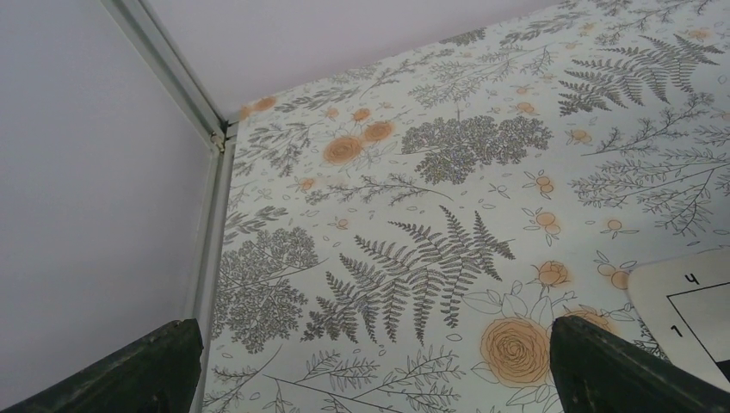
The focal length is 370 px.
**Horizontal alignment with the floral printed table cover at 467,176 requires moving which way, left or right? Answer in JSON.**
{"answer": "right"}

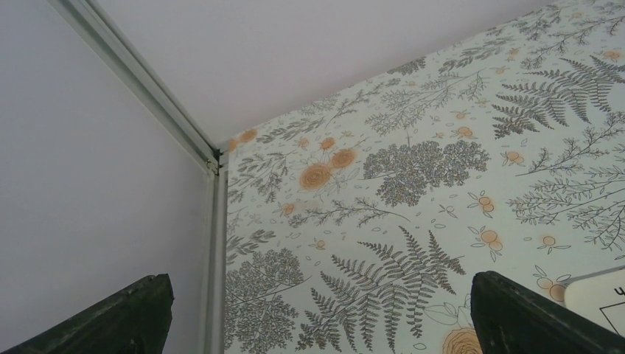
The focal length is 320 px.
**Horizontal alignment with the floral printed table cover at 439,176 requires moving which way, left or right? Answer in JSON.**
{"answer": "right"}

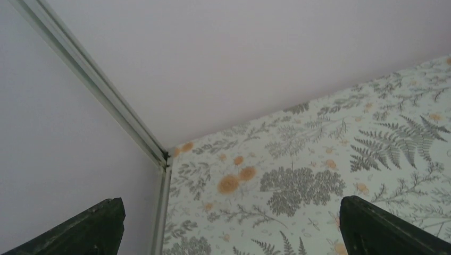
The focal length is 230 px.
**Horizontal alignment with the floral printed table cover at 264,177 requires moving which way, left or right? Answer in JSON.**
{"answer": "right"}

